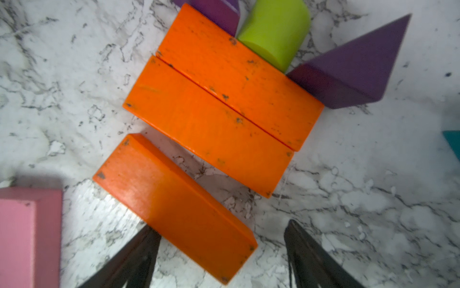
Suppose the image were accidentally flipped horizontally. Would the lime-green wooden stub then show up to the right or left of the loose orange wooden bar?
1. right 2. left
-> 2
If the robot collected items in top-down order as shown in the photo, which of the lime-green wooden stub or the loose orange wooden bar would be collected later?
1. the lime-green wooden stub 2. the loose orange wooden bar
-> 2
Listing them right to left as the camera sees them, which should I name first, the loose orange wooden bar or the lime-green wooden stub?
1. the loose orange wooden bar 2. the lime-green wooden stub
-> 2
